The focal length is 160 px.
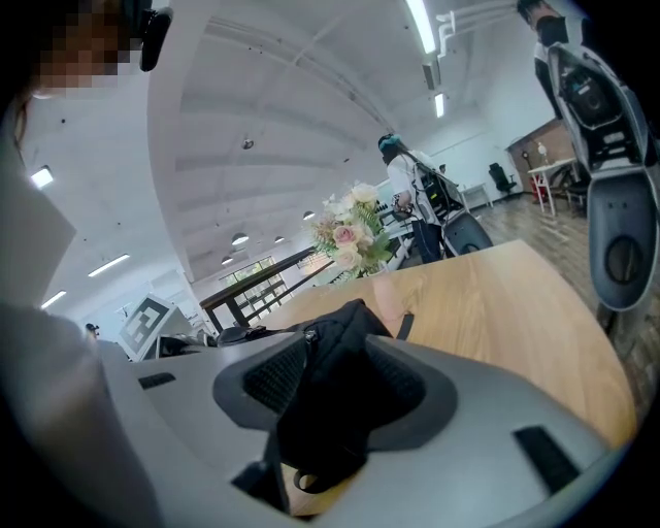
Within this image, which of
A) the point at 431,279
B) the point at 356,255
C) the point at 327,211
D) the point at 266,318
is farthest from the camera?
the point at 266,318

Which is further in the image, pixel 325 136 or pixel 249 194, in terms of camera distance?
pixel 249 194

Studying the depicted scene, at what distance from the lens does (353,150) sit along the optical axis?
4.576m

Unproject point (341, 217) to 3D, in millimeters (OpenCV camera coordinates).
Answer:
(16, -70, 244)

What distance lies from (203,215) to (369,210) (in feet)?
17.291

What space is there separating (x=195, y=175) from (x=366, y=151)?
17.182 feet

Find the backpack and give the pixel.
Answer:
(330, 340)

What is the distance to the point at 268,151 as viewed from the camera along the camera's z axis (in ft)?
10.234

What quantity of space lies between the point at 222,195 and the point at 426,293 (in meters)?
4.946

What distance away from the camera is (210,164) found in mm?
2500

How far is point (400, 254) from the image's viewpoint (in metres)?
3.052

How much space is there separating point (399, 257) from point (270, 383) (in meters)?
3.194

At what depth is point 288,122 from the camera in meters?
2.517

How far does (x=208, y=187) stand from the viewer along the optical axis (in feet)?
9.960

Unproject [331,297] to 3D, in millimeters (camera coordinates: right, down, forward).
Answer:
(0, 171, 704)

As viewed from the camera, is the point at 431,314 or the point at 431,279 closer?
the point at 431,314

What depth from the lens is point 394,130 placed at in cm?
383.8

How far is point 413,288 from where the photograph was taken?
1.457 feet
